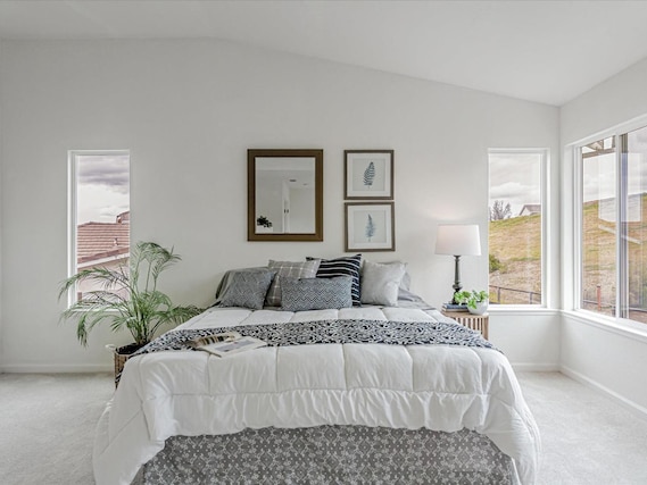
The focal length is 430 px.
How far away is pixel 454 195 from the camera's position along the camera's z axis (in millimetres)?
4047

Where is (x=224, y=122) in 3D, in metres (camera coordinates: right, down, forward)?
(-0.92, -1.13, 4.02)

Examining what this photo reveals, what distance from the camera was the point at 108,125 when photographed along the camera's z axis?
4.04 m

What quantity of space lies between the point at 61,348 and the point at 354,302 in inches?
110

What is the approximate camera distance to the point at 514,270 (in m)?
4.15

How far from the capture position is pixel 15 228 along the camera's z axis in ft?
13.3

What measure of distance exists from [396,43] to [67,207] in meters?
3.31

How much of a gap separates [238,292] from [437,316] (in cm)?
153

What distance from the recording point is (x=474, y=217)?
4.06 m

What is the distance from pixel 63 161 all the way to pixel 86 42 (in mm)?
1136

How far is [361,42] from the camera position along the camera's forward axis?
3565 mm

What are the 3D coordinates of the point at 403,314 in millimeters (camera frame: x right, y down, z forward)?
(541, 485, 2903)

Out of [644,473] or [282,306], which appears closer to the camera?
[644,473]

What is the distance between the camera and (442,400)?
75.7 inches

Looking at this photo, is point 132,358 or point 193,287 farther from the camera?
point 193,287

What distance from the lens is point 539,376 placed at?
3831mm

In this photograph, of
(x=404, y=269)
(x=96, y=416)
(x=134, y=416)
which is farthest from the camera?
(x=404, y=269)

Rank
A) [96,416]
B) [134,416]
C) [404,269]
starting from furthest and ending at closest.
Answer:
[404,269]
[96,416]
[134,416]

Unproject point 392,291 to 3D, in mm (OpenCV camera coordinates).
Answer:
(554, 389, 3411)

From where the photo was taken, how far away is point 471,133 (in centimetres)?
404

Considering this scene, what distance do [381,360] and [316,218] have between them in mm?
2204

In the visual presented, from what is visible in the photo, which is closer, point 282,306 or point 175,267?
point 282,306

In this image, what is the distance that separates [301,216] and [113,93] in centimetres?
210
